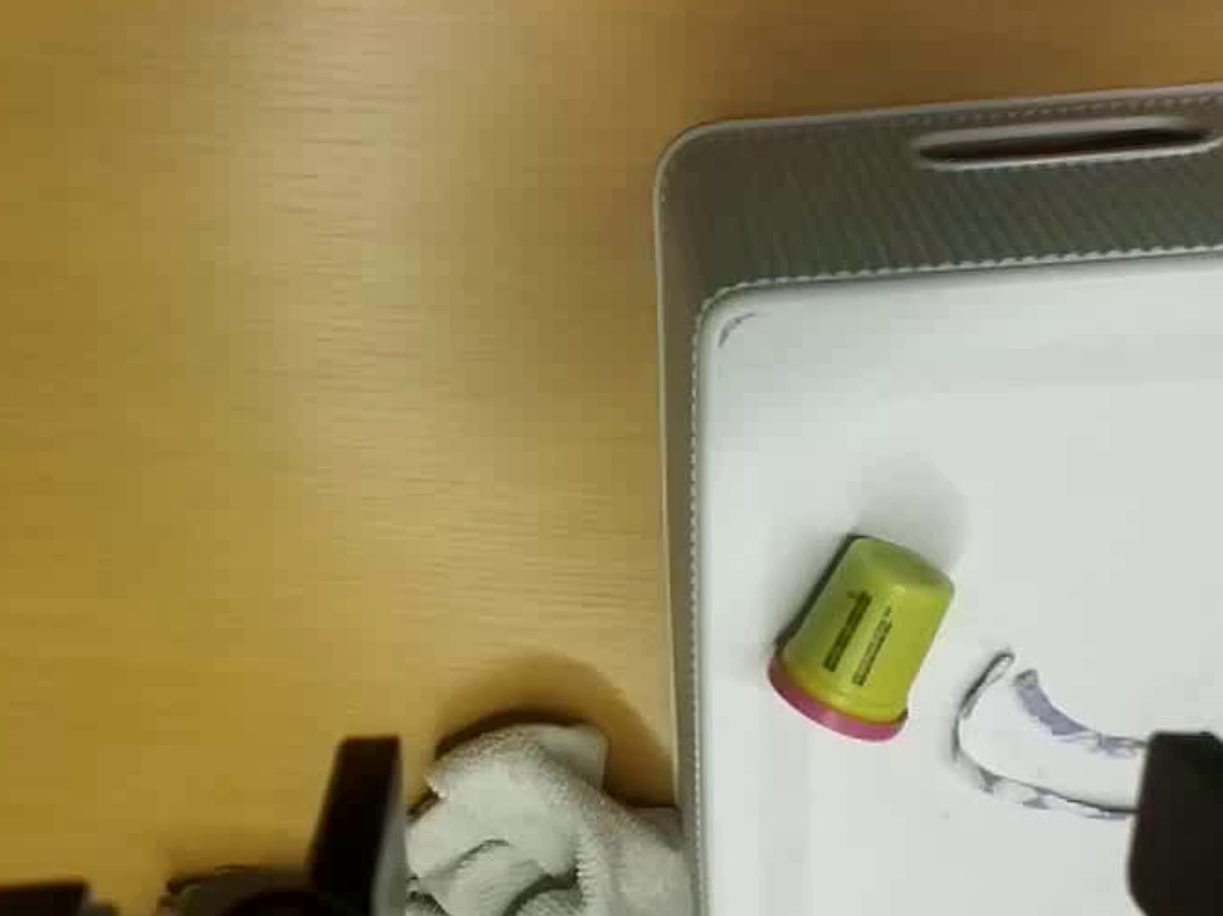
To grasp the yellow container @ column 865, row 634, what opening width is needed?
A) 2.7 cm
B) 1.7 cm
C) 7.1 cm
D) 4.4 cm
D) 4.4 cm
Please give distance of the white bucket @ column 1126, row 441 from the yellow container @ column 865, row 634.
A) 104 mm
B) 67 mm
A) 104 mm
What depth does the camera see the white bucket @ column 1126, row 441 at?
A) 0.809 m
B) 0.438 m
B) 0.438 m
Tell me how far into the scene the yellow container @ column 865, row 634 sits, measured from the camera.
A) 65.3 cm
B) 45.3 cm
B) 45.3 cm
